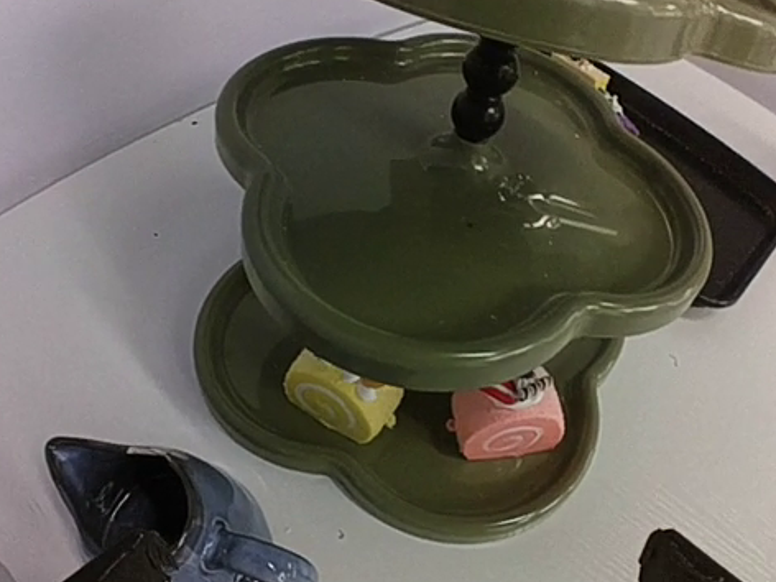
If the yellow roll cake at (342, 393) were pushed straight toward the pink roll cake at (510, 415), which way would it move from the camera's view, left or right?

right

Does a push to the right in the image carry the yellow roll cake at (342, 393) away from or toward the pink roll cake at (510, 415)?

toward

